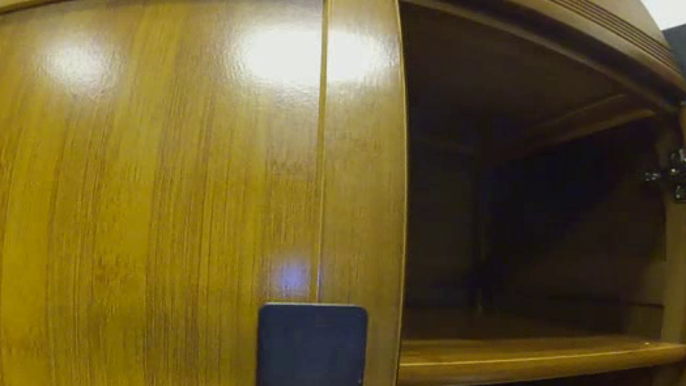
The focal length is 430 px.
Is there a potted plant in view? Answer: No, there isn't one.
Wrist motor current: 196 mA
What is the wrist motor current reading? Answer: The wrist motor current is 196 mA.
What is the distance between the camera and the point at [349, 275]? Answer: About 154 mm
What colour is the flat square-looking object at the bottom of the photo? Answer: It is a dark, nearly black colour.
Is the point at [552, 153] more remote from the camera than the point at [201, 96]? Answer: Yes
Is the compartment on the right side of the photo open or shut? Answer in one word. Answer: Open
Estimate the distance between the camera and the point at [187, 343]. Answer: About 135 mm
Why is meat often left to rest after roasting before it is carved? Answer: Resting helps the meat hold on to its juices when it is cut.
Need the farther of the inner shelf at [531, 359] and the point at [106, 89] from the camera. Answer: The inner shelf at [531, 359]
